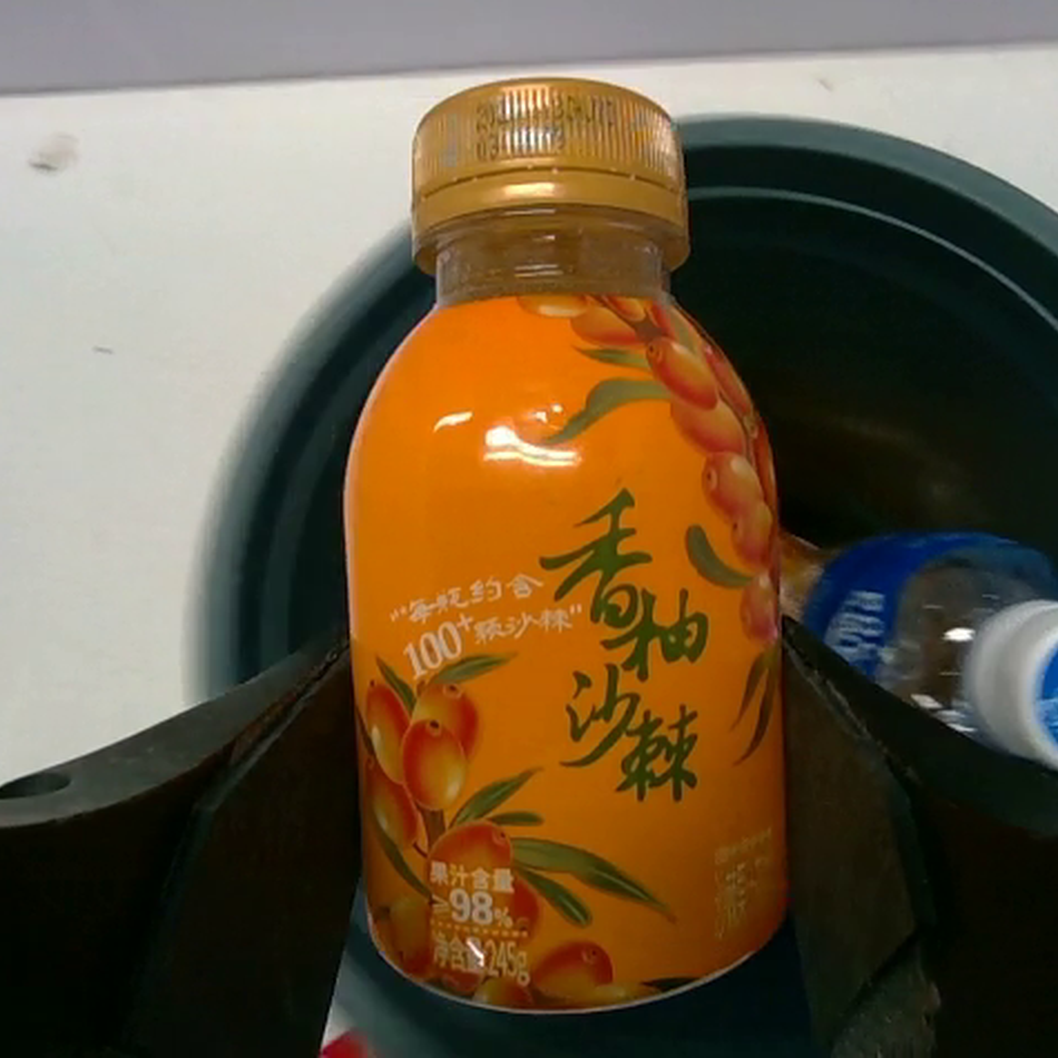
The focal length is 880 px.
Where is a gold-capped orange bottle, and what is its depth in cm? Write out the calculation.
Location: (560, 484)
Endpoints: (540, 81), (584, 1007)
Apparent span = √((584 − 540)² + (1007 − 81)²) = 927 px
True span ≈ 11.4 cm
Depth = focal length × true span ÷ apparent span = 880 × 11.4 ÷ 927 = 10.8 cm
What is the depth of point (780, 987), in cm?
18.7
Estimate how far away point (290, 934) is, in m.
0.099
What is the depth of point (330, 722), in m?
0.112
